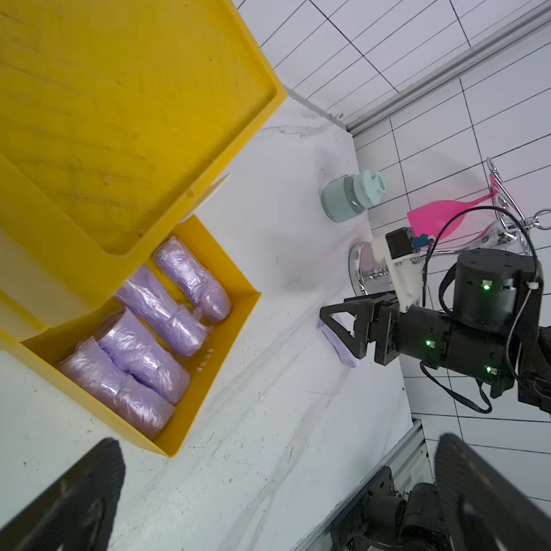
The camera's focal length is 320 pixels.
What depth would a depth sensor at the camera report for the lilac roll at [88, 367] (centimeters)? Reply in plain English. -> The distance from the camera to the lilac roll at [88, 367] is 26.3 cm.
Sanity check: how long is the lilac roll at [88, 367] really (centimeters)? Reply in plain English. -> Judging from the image, the lilac roll at [88, 367] is about 10.2 cm long.
